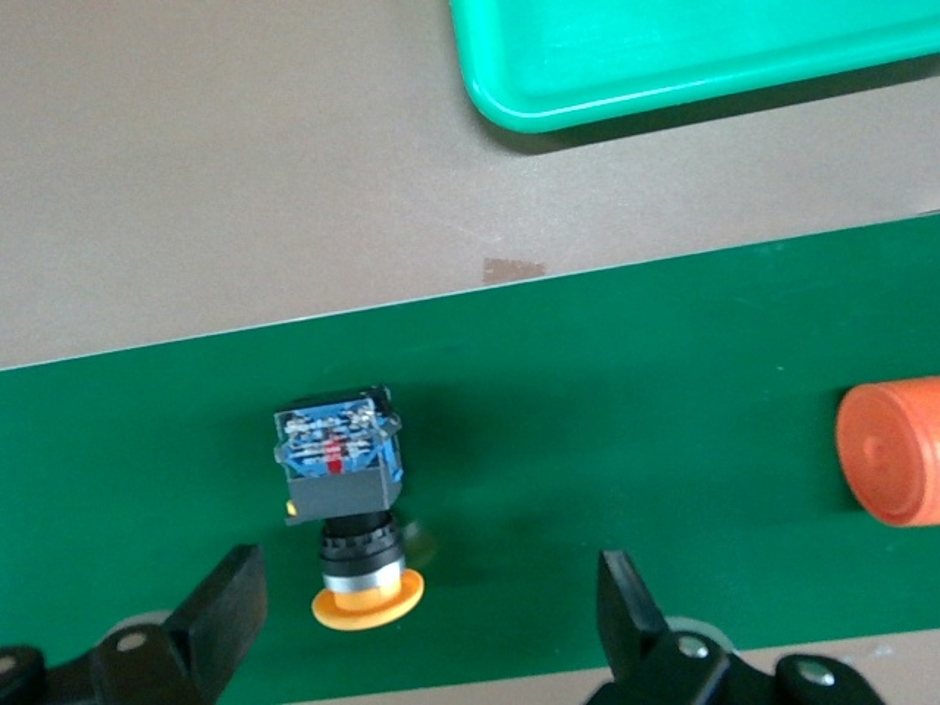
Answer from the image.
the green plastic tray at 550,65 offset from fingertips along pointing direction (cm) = 11.8
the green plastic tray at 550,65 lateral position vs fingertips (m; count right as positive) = 0.047
